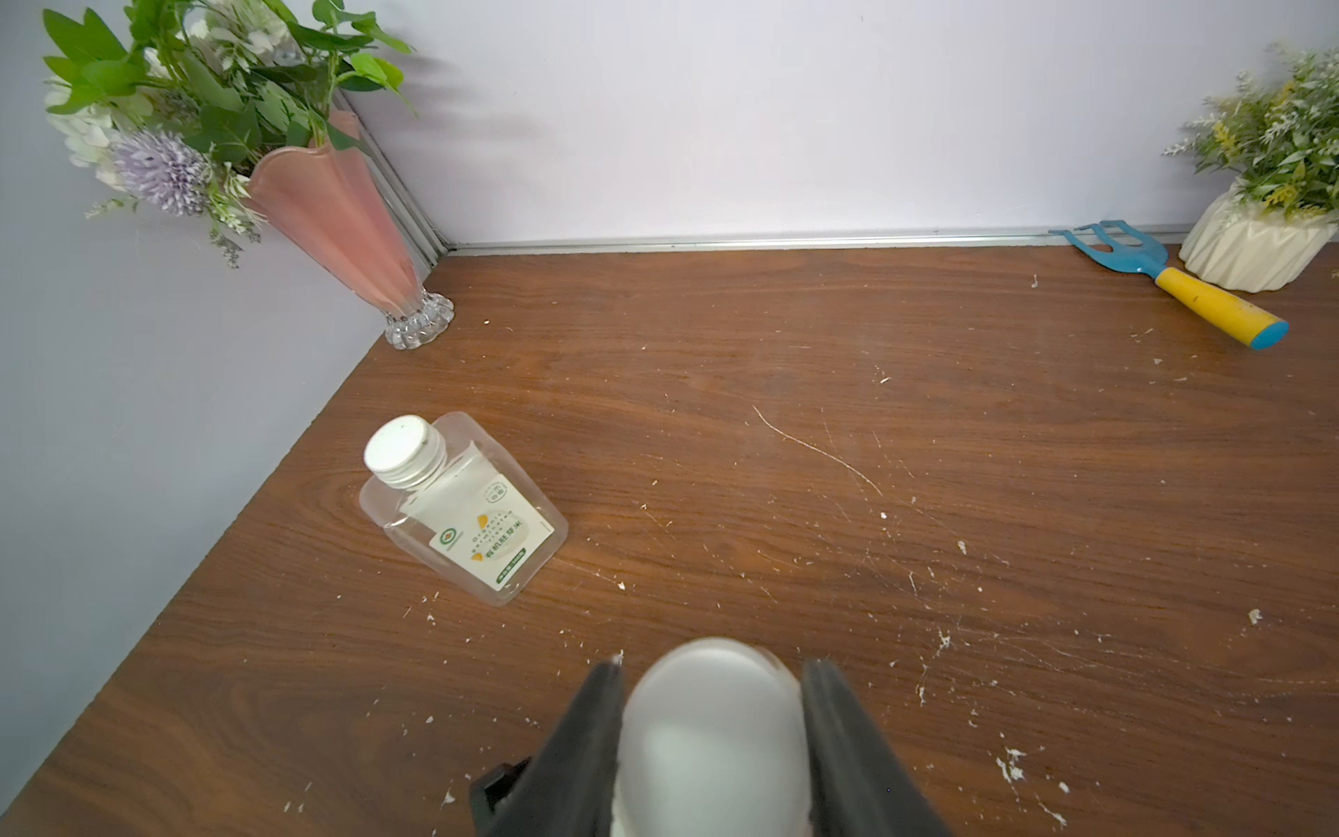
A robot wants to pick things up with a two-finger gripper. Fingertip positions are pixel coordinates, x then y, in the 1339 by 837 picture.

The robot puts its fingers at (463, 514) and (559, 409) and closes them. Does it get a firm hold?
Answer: No

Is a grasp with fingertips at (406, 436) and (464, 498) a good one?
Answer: Yes

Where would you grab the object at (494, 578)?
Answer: [[372, 527], [485, 420]]

